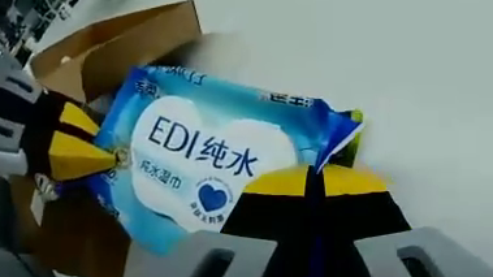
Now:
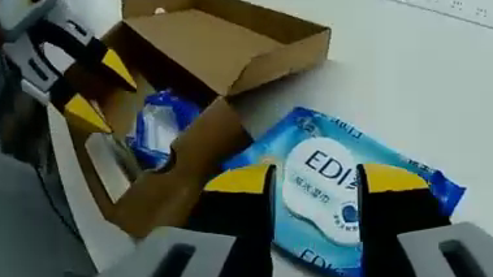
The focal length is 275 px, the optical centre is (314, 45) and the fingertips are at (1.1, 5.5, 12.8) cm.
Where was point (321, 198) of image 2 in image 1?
[172, 182]
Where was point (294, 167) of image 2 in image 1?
[139, 148]
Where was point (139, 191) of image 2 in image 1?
[52, 226]
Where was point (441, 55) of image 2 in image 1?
out of view
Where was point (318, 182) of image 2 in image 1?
[165, 161]
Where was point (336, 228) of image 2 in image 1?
[197, 221]
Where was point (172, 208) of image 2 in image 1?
[93, 238]
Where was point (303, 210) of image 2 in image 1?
[158, 204]
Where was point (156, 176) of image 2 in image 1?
[57, 206]
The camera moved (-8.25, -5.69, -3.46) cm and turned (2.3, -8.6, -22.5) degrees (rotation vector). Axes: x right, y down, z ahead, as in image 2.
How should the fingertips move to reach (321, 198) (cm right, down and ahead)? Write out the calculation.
In image 1: (172, 182)
Lens distortion: too large to triangulate
Estimated depth ≈ 18.2 cm
Right of the camera ≈ 0.5 cm
Down from the camera ≈ 11.4 cm
Offset = (right, down, depth) - fingertips = (0.5, 11.4, 18.2) - (1.1, 5.5, 12.8) = (-0.6, 5.9, 5.4) cm
If I closed now, would that point be between the fingertips? no
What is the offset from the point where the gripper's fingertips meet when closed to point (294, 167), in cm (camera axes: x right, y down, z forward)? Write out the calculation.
In image 1: (139, 148)
Lens distortion: too large to triangulate
Estimated depth ≈ 20.7 cm
Right of the camera ≈ -1.6 cm
Down from the camera ≈ 9.9 cm
Offset = (right, down, depth) - fingertips = (-1.6, 9.9, 20.7) - (1.1, 5.5, 12.8) = (-2.7, 4.4, 7.9) cm
If I closed now, would that point be between the fingertips? no
